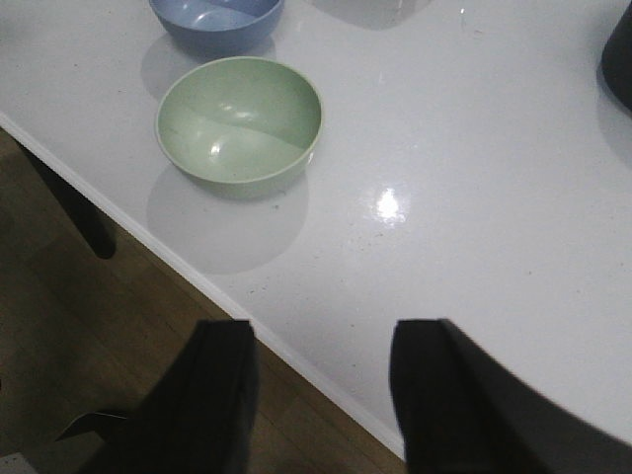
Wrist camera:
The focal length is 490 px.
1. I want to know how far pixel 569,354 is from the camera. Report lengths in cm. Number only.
35.3
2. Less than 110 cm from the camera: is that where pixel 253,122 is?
yes
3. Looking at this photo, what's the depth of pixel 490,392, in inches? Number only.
3.2
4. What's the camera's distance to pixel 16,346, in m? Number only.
1.129
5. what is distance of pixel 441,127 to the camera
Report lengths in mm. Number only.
460
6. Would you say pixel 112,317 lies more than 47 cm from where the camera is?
yes
